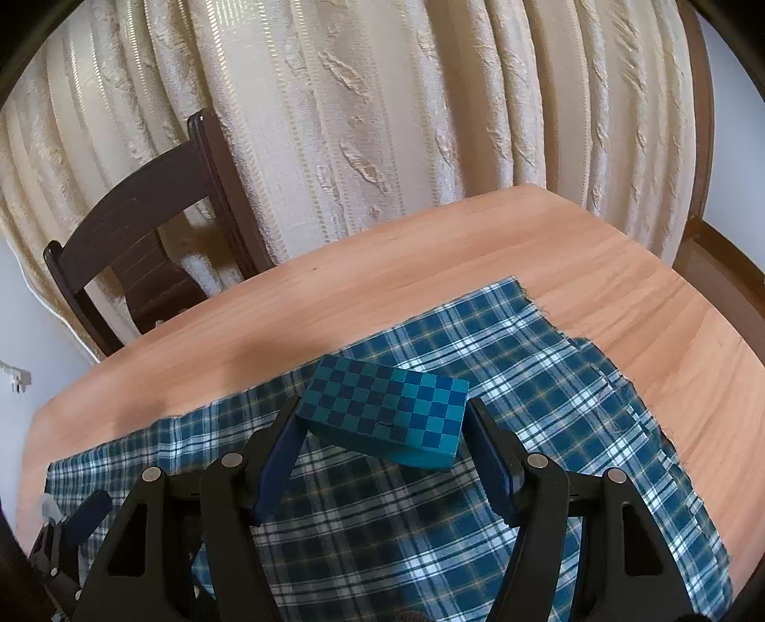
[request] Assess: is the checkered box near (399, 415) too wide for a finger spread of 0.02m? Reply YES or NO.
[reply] YES
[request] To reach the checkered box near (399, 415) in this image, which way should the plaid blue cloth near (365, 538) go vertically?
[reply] up
